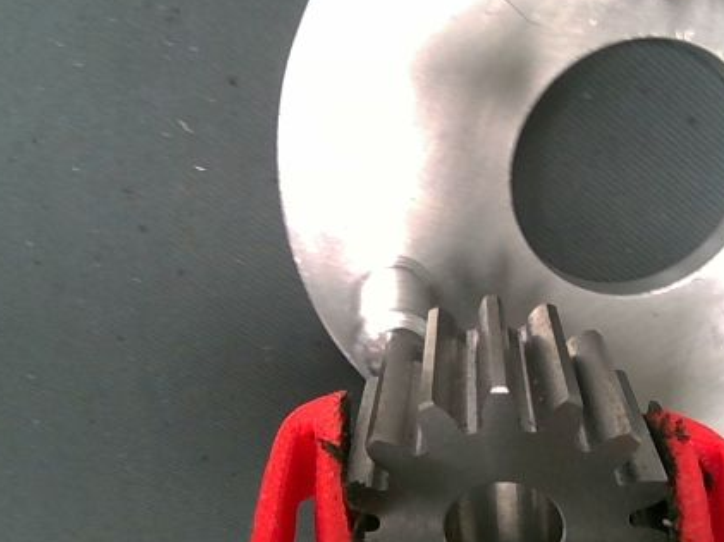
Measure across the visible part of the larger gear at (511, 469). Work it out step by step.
Physical size ≈ 3.8 cm
Endpoints: (353, 498), (652, 444)
Size in the image = √((652 − 353)² + (498 − 444)²) = 304 px
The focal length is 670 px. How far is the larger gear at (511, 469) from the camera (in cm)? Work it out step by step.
Depth = focal length × physical size / size in the image = 670 × 3.8 / 304 = 8.4 cm
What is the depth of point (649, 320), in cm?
14.5
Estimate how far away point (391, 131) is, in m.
0.128
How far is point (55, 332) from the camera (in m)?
0.142
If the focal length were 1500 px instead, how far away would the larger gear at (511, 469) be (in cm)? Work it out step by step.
Depth = focal length × physical size / size in the image = 1500 × 3.8 / 304 = 18.8 cm
